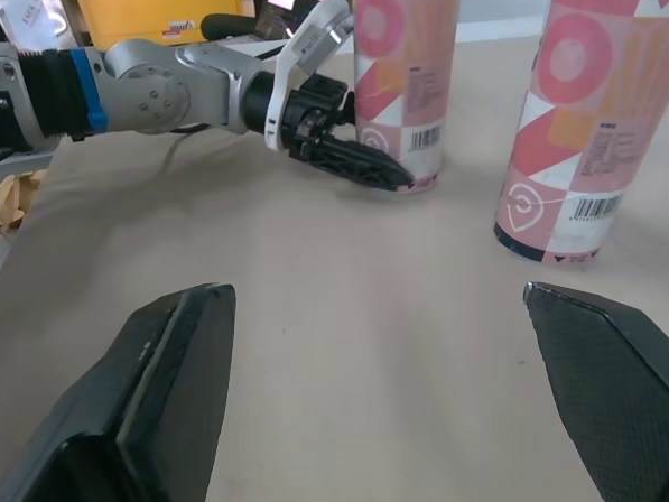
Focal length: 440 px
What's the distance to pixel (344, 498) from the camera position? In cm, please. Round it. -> 17
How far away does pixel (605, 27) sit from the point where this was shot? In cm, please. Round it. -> 19
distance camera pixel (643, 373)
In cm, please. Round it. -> 6
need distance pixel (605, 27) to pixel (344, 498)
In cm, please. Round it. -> 23
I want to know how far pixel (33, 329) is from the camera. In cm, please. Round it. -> 24
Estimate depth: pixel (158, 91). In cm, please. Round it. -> 32
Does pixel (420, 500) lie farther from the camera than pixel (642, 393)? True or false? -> true
